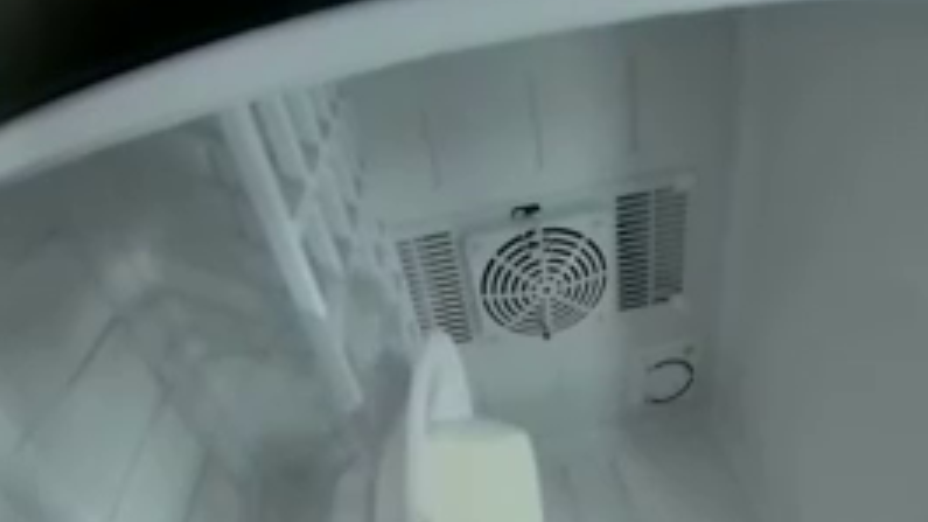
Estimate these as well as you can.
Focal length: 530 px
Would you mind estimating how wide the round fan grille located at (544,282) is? 7.8 cm
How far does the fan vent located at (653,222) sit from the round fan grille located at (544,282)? 7.8 cm
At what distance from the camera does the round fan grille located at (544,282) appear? 32.0 cm
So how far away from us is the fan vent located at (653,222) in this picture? 31.2 cm
